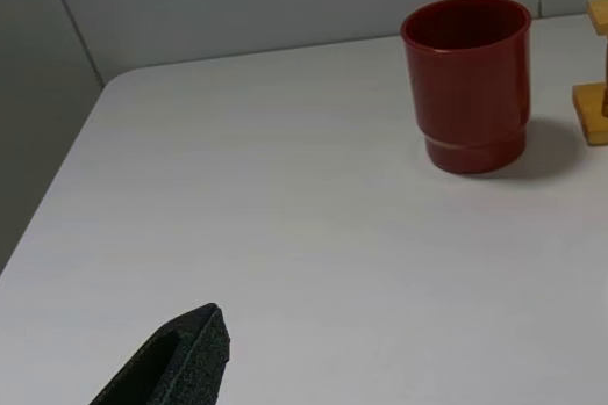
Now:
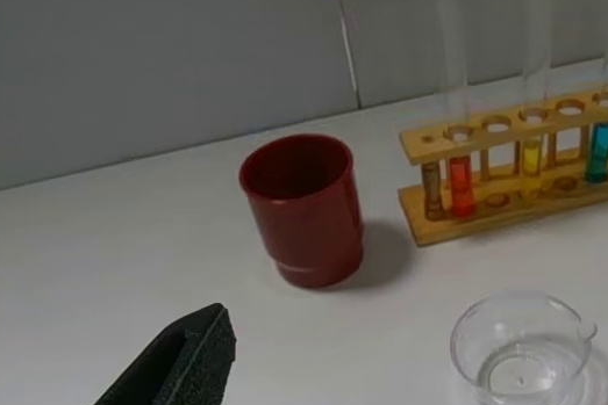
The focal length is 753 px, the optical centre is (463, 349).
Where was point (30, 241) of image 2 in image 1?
[180, 109]
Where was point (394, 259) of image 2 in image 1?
[560, 154]
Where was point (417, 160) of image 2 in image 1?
[605, 29]
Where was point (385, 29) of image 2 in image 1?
out of view
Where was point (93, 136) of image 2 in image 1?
[259, 19]
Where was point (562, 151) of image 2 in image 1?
out of view
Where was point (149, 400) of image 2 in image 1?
on the gripper
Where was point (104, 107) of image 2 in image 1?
out of view
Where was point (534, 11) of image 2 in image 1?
out of view
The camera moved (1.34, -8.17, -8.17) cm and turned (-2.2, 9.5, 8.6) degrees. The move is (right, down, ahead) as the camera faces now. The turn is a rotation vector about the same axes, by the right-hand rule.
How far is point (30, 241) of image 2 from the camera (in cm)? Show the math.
In image 1: (180, 109)
Lens distortion: small
With the camera's turn undone = (180, 109) rotated by (2.2, -9.5, -8.6) degrees = (-18, 114)
Parallax in y = 114 − 241 = -127 px
Pixels from centre = 114 − 349 = -235 px
Depth = (focal length × move down − pixels from centre × move ahead) / parallax = (753 × (-8.17) − (-235) × (-8.17)) / (-127) = (-6152.01 − 1919.95) / (-127) = -8071.96 / (-127) = 63.6 cm
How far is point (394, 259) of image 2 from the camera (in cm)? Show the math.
In image 1: (560, 154)
Lens distortion: small
With the camera's turn undone = (560, 154) rotated by (2.2, -9.5, -8.6) degrees = (403, 121)
Parallax in y = 121 − 259 = -138 px
Pixels from centre = 121 − 349 = -228 px
Depth = (focal length × move down − pixels from centre × move ahead) / parallax = (753 × (-8.17) − (-228) × (-8.17)) / (-138) = (-6152.01 − 1862.76) / (-138) = -8014.77 / (-138) = 58.1 cm
